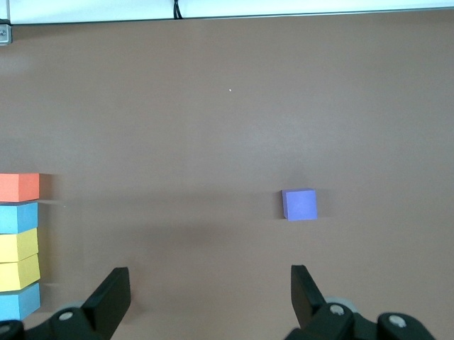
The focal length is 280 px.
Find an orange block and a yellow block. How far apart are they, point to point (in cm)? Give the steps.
Orange block: pixel (18, 187), depth ~ 57.8 cm
Yellow block: pixel (18, 247), depth ~ 59.0 cm
Gap in the image plane ~ 13.2 cm
Depth gap = 59.0 - 57.8 = 1.2 cm
Distance = sqrt(gap in the image plane**2 + depth gap**2) = sqrt(13.2**2 + 1.2**2) = 13.3 cm
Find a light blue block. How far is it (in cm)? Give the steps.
Pixel: (18, 216)
Opposite edges: (18, 203), (19, 232)
Span in pixels = sqrt((19 - 18)**2 + (232 - 203)**2) = 29 px
Actual span ~ 6.4 cm
Depth = focal length * actual span / span in pixels = 280 * 6.4 / 29 = 61.8 cm
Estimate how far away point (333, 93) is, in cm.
60.4
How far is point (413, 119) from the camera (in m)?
0.597
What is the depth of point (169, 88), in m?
0.619
